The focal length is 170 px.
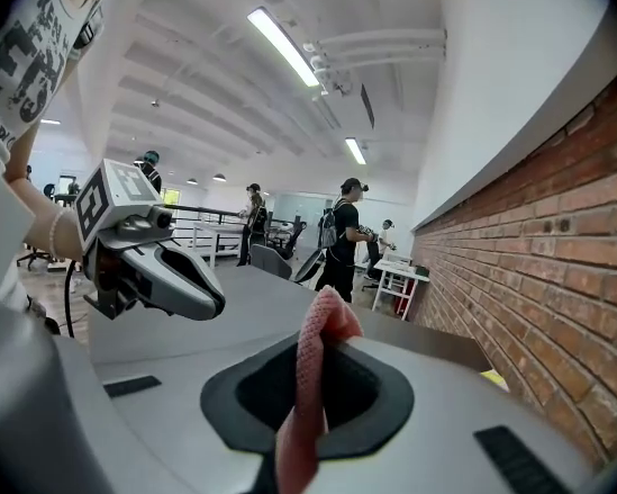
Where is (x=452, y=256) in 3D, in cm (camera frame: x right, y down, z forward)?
(108.6, 7.0, 104.6)

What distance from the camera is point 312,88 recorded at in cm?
175.4

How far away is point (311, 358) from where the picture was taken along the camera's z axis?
8.0 cm

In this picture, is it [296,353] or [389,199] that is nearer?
[296,353]

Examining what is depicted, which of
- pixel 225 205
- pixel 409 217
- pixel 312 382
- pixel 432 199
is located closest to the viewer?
pixel 312 382

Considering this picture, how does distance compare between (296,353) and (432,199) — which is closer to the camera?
(296,353)

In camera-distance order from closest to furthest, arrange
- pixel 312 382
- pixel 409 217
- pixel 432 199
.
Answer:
pixel 312 382
pixel 432 199
pixel 409 217

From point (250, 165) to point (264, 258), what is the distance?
5.028 m

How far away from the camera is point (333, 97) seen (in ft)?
6.246

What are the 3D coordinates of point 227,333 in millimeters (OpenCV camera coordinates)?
(-215, 230, 399)

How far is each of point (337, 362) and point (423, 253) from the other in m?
2.863

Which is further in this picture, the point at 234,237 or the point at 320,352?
the point at 234,237

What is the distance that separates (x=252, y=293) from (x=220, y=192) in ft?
18.839

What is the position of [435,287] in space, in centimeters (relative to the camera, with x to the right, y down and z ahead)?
(113.4, 36.5, 128.0)

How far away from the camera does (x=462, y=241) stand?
2.938 feet

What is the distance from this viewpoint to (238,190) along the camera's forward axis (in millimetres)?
5284

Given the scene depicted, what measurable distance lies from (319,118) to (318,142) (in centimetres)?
104.3

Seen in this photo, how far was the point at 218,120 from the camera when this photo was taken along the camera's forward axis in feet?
10.594

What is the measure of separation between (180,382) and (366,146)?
4416 millimetres

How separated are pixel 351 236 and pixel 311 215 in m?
3.860

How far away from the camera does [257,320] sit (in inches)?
19.56

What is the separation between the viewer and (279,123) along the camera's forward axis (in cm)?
349.1

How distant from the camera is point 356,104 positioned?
1932 millimetres
